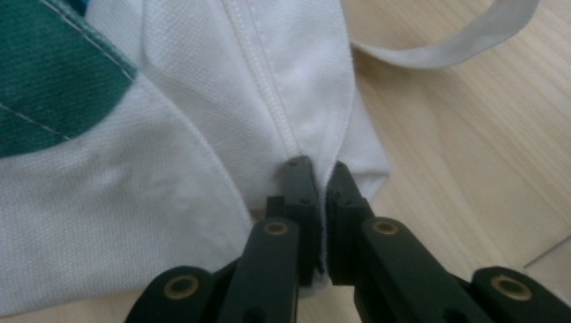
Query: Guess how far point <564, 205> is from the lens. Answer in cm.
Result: It's 12.4 centimeters away.
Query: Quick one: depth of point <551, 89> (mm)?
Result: The camera is 141 millimeters from point <551, 89>.
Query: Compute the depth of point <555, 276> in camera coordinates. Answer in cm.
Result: Roughly 11.6 centimeters from the viewpoint.
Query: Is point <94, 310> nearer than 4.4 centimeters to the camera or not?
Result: no
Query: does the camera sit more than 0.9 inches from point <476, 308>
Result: yes
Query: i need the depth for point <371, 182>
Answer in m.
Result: Around 0.112 meters.
